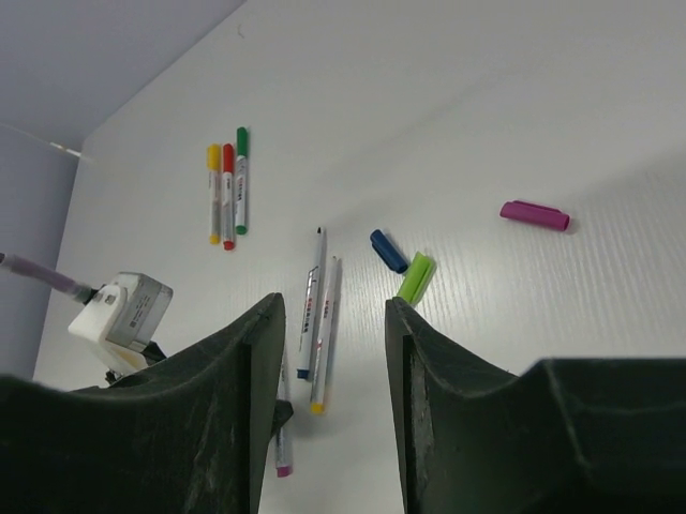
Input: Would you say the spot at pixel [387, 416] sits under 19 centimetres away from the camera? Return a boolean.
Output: False
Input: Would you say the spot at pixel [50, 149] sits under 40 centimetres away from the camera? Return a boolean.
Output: False
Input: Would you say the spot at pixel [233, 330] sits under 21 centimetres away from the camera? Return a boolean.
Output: True
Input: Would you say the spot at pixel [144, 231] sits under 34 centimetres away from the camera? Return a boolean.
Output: False
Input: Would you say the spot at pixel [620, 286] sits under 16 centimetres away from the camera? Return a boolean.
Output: False
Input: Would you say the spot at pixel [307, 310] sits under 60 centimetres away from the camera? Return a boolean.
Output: True
